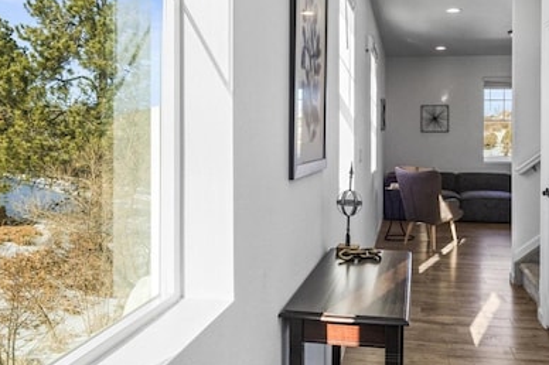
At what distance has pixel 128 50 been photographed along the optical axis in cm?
100

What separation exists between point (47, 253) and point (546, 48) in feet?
10.9

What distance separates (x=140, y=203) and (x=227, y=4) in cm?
47

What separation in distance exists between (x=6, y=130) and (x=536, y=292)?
382cm

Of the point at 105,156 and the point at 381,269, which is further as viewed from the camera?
the point at 381,269

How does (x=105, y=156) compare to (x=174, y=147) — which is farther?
(x=174, y=147)

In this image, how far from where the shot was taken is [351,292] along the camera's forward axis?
1729 millimetres

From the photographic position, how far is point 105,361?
89 cm

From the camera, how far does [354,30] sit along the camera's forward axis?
136 inches

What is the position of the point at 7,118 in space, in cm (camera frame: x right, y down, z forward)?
(-36, -9, 73)

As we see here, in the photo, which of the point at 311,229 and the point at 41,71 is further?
the point at 311,229

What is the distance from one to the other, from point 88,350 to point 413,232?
6.08m

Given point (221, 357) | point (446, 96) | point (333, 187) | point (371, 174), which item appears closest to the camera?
point (221, 357)

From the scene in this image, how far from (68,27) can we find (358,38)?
3228mm

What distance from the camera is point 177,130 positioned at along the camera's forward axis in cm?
115

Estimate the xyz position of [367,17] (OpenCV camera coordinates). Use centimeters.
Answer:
(85, -152, 444)

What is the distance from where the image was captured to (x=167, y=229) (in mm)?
1148

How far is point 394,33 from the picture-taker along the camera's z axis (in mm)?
6423

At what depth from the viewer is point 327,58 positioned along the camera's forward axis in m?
2.32

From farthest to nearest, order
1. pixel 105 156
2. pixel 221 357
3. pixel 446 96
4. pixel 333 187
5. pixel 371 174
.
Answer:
1. pixel 446 96
2. pixel 371 174
3. pixel 333 187
4. pixel 221 357
5. pixel 105 156

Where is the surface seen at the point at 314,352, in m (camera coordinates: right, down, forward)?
(0.17, 0.69, 2.06)

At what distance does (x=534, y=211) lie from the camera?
424 centimetres

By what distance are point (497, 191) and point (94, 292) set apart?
7.68m
